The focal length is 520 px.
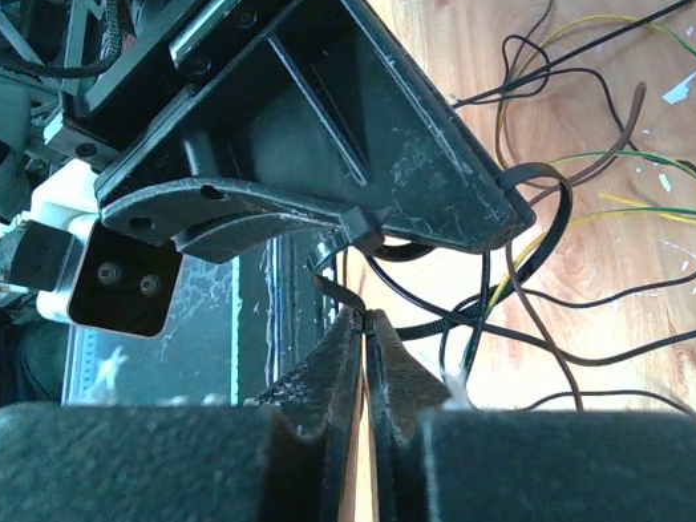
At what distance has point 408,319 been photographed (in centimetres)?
31.5

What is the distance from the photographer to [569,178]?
252 millimetres

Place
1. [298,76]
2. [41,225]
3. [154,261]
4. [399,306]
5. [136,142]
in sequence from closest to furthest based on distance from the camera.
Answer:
[298,76]
[136,142]
[41,225]
[154,261]
[399,306]

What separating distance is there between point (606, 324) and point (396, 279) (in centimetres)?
13.1

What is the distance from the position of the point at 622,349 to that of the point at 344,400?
0.615 ft

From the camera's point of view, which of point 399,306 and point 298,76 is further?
point 399,306

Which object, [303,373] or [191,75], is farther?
[191,75]

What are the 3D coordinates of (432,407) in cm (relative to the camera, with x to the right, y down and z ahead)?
(1.3, 2.2, 7.9)

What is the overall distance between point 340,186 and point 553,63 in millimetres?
200

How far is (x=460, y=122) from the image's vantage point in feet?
0.395

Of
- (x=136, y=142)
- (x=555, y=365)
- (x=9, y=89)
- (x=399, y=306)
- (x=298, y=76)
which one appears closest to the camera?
(x=298, y=76)

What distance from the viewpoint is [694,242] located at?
0.210 meters

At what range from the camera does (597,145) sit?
24.7cm

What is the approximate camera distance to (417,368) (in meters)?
0.097

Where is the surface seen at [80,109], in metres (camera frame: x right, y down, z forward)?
(-0.079, -0.045, 0.154)

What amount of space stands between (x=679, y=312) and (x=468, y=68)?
0.186m

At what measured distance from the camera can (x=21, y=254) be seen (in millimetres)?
181

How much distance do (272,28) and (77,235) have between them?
0.109 m

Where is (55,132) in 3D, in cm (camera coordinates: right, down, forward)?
(-8.4, -3.7, 15.0)

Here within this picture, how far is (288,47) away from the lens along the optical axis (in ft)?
0.455

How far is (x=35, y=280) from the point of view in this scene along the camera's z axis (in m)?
0.184

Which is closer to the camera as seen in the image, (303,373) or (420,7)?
(303,373)

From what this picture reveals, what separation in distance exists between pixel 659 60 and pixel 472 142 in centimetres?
17.6
